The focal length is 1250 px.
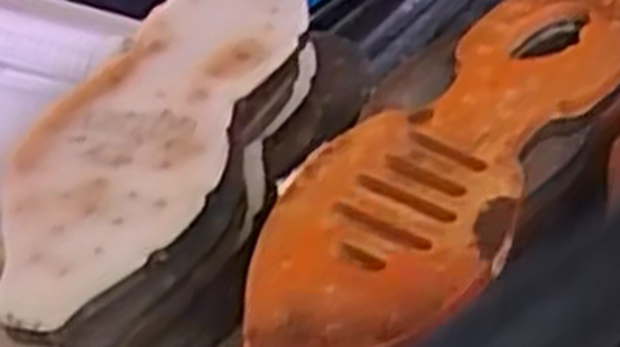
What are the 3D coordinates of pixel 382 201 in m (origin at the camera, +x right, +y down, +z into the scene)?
(0.032, 0.012, 0.553)

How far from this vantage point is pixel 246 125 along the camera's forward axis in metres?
0.674

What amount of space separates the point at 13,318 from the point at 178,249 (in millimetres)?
81

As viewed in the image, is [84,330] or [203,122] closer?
[84,330]

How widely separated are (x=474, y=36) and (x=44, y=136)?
8.94 inches

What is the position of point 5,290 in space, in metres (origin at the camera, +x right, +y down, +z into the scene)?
(-0.134, 0.051, 0.569)

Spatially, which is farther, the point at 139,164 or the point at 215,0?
the point at 215,0

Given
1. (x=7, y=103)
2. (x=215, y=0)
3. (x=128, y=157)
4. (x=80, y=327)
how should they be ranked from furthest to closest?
1. (x=7, y=103)
2. (x=215, y=0)
3. (x=128, y=157)
4. (x=80, y=327)

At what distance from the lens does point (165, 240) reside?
596 millimetres

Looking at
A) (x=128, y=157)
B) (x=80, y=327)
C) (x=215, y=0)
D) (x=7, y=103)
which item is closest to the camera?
(x=80, y=327)

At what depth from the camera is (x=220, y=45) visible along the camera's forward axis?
0.693 meters

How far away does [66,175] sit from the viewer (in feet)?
2.044

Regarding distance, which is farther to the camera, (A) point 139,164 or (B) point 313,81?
(B) point 313,81

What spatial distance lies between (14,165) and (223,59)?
12.3 cm

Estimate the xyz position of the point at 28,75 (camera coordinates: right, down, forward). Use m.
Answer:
(-0.188, -0.066, 0.855)

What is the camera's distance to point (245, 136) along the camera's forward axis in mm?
674

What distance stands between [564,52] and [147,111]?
218mm

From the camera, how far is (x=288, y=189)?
0.566 metres

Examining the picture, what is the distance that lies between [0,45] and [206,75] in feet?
0.797

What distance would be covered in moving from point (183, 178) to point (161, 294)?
0.196 feet

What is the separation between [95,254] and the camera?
586 millimetres

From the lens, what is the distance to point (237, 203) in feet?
2.107

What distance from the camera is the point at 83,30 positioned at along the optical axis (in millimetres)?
867
